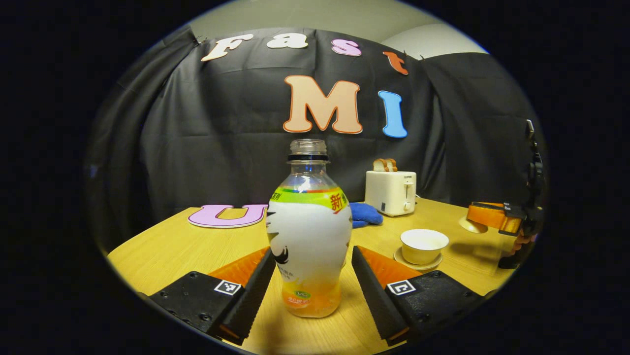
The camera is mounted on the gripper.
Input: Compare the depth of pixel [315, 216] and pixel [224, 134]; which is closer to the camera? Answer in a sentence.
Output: Comparing pixel [315, 216] with pixel [224, 134], the nearer to the camera is pixel [315, 216].
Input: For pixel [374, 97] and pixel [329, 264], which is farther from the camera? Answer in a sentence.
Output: Between pixel [374, 97] and pixel [329, 264], the greater distance from the camera belongs to pixel [374, 97].
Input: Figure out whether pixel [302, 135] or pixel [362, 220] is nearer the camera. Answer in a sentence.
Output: Looking at pixel [362, 220] and pixel [302, 135], the camera sits closer to pixel [362, 220].
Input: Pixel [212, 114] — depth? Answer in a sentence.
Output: Pixel [212, 114] lies at roughly 57 centimetres from the camera.
